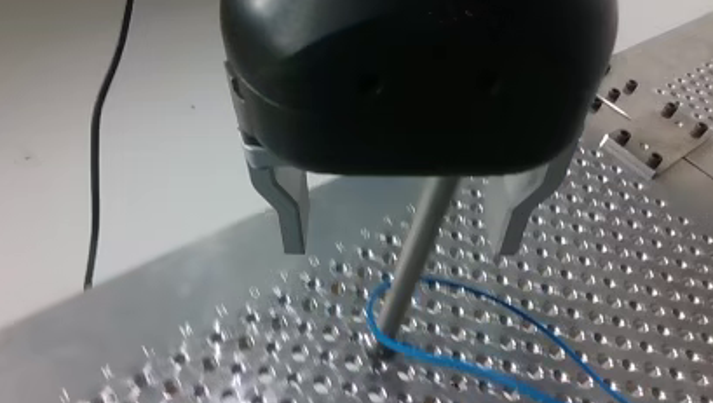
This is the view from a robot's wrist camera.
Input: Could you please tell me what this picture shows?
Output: The picture shows a black robotic gripper with two metal fingers above a perforated metal surface, where a blue cord loops around a grey post.
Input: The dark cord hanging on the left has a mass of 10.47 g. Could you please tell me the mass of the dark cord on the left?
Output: It is 10.47 g.
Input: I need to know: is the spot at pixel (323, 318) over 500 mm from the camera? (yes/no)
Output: no
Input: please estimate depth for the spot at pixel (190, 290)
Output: about 290 mm
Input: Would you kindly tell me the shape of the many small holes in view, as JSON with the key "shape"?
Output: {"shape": "round"}
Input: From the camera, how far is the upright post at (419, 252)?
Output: about 220 mm
